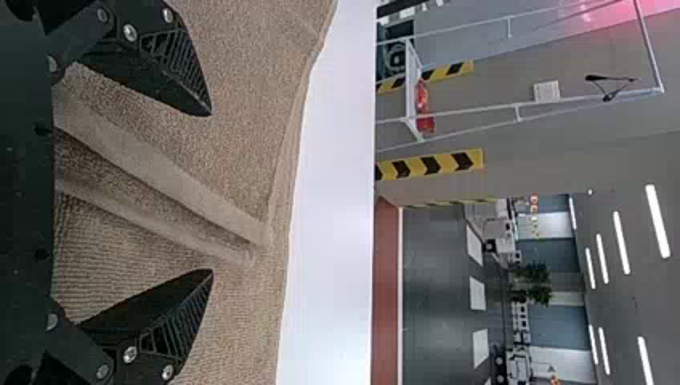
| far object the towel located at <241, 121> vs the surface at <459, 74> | The surface at <459, 74> |
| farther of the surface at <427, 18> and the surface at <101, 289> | The surface at <427, 18> |
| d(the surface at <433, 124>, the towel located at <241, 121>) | 2.00 m |
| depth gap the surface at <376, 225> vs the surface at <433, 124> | 0.46 m |
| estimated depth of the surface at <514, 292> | 11.86 m |
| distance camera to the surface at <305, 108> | 0.34 m |
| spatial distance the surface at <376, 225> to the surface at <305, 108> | 2.28 m |
